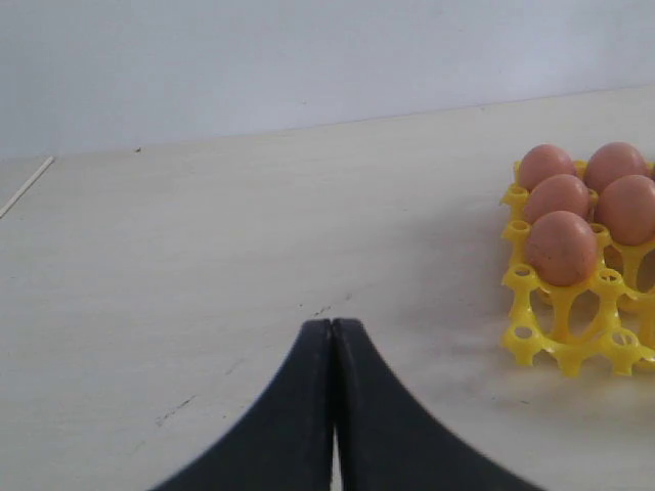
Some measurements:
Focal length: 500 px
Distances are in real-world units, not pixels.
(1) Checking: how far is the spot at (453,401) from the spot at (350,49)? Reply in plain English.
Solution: The spot at (453,401) and the spot at (350,49) sit about 0.455 m from each other.
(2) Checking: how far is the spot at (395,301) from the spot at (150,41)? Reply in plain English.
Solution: The spot at (395,301) and the spot at (150,41) sit about 0.444 m from each other.
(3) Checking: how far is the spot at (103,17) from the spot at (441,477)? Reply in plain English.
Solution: The spot at (103,17) and the spot at (441,477) sit about 0.650 m from each other.
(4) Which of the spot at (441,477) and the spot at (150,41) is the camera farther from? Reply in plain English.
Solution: Of the spot at (441,477) and the spot at (150,41), the one farther from the camera is the spot at (150,41).
